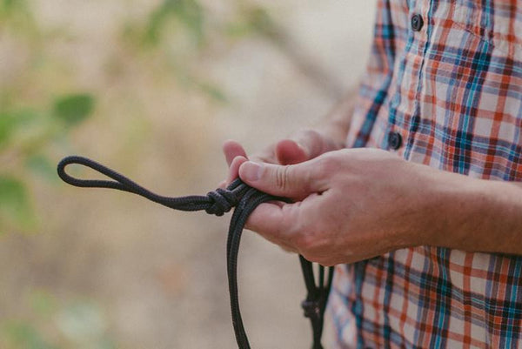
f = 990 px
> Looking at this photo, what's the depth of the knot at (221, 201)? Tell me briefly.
Maybe 0.634 m.
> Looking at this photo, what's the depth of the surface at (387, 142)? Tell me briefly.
About 0.700 m from the camera.
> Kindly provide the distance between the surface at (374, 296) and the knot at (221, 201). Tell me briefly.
It's about 0.149 m.
